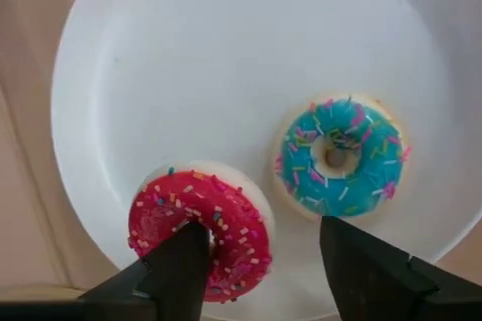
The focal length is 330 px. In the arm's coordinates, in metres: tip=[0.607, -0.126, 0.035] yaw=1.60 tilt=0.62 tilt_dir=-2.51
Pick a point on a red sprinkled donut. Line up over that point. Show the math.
Red sprinkled donut: at (240, 226)
Spot straight below the gripper: (271, 233)
Error right in the picture ≈ -0.004 m
Error up in the picture ≈ 0.002 m
Picture right, in the arm's axes = (cos(yaw), sin(yaw)) = (cos(1.60), sin(1.60)) = (-0.029, 1.000)
Picture up, in the arm's axes = (-sin(yaw), cos(yaw)) = (-1.000, -0.029)
Move = error right × picture right + error up × picture up = -0.004 × (-0.029, 1.000) + 0.002 × (-1.000, -0.029) = (-0.002, -0.004) m
New position = tip + move = (0.607, -0.126) + (-0.002, -0.004) = (0.605, -0.130) m
Length of the move = √((-0.002)² + (-0.004)²) = 0.004 m
Lined up before the move (within 0.02 m)? 0.004 < 0.02, so yes
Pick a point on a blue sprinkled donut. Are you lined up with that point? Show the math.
Blue sprinkled donut: at (341, 154)
Spot straight below the gripper: (271, 233)
Error right in the picture ≈ 0.023 m
Error up in the picture ≈ 0.028 m
Picture right, in the arm's axes = (cos(yaw), sin(yaw)) = (cos(1.60), sin(1.60)) = (-0.029, 1.000)
Picture up, in the arm's axes = (-sin(yaw), cos(yaw)) = (-1.000, -0.029)
Move = error right × picture right + error up × picture up = 0.023 × (-0.029, 1.000) + 0.028 × (-1.000, -0.029) = (-0.029, 0.022) m
New position = tip + move = (0.607, -0.126) + (-0.029, 0.022) = (0.578, -0.104) m
Length of the move = √((-0.029)² + 0.022²) = 0.036 m
Lined up (within 0.02 m)? 0.036 ≥ 0.02, so no
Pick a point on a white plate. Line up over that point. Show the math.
White plate: at (222, 70)
Spot straight below the gripper: (271, 233)
Error right in the picture ≈ -0.031 m
Error up in the picture ≈ 0.075 m
Picture right, in the arm's axes = (cos(yaw), sin(yaw)) = (cos(1.60), sin(1.60)) = (-0.029, 1.000)
Picture up, in the arm's axes = (-sin(yaw), cos(yaw)) = (-1.000, -0.029)
Move = error right × picture right + error up × picture up = -0.031 × (-0.029, 1.000) + 0.075 × (-1.000, -0.029) = (-0.074, -0.033) m
New position = tip + move = (0.607, -0.126) + (-0.074, -0.033) = (0.533, -0.159) m
Length of the move = √((-0.074)² + (-0.033)²) = 0.081 m
Lined up before the move (within 0.02 m)? 0.081 ≥ 0.02, so no
